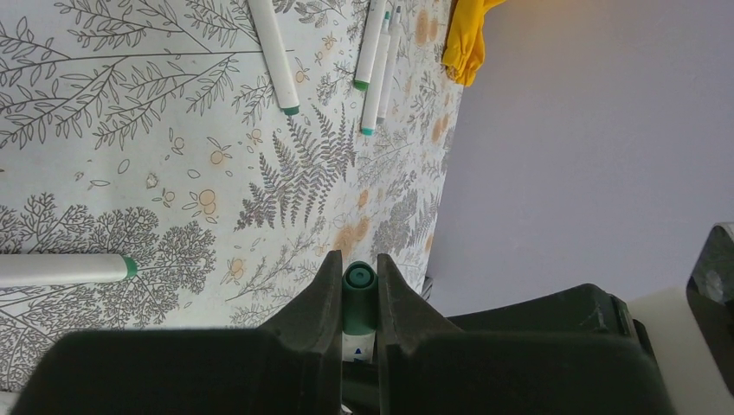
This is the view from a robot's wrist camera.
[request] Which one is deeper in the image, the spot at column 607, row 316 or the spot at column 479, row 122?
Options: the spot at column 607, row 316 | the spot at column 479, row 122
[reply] the spot at column 479, row 122
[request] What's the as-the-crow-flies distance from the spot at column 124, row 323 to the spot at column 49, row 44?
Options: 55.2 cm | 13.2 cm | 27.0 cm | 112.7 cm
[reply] 13.2 cm
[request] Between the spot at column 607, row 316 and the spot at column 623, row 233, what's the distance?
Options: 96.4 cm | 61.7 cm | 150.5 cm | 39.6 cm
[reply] 61.7 cm
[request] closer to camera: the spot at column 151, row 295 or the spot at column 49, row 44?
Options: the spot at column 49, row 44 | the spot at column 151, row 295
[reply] the spot at column 49, row 44
